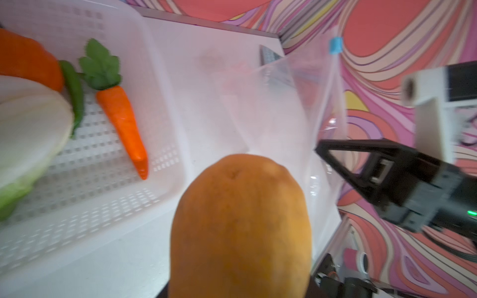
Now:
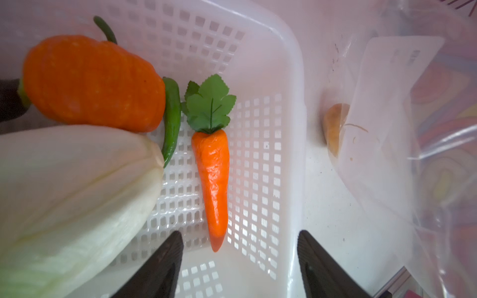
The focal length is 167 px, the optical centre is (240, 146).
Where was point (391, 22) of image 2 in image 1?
[269, 62]
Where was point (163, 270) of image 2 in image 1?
on the gripper
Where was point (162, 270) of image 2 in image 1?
on the gripper
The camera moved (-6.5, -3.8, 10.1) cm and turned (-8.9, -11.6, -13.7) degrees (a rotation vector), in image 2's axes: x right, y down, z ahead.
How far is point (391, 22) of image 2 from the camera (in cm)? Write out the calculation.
In image 1: (269, 62)
Lens distortion: small, but non-square pixels can throw off triangulation
Depth: about 35.7 cm
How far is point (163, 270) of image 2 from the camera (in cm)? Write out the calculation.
In image 1: it moves with the camera, so can't triangulate
Depth: about 7.6 cm
